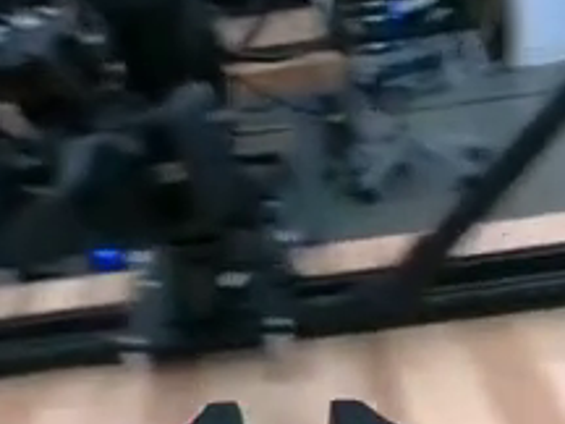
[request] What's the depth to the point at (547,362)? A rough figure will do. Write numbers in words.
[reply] fifty-seven centimetres
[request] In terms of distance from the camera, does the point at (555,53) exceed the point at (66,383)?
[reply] yes
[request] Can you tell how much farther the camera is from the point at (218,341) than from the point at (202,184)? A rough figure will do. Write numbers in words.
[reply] eighteen centimetres
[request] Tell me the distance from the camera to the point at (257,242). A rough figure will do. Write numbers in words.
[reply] sixty-two centimetres
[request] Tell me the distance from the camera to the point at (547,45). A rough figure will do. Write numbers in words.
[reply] four hundred forty-four centimetres
